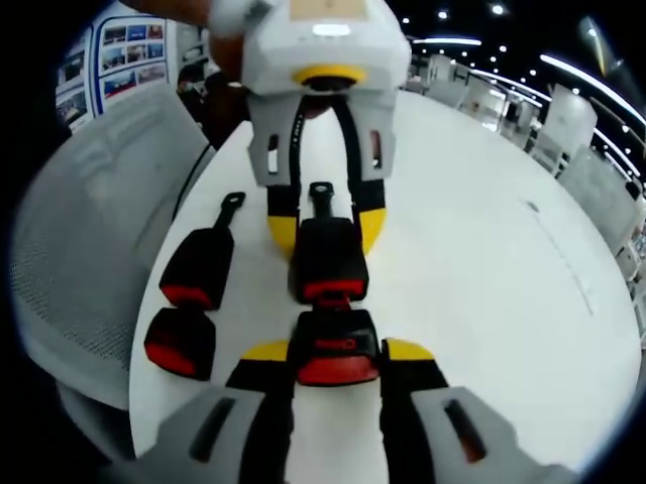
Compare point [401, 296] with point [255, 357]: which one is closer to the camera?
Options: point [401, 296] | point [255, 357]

point [255, 357]

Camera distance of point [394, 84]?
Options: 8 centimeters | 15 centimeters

8 centimeters

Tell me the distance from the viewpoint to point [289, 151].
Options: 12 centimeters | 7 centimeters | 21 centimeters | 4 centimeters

12 centimeters

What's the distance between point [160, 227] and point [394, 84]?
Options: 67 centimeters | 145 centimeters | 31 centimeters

31 centimeters

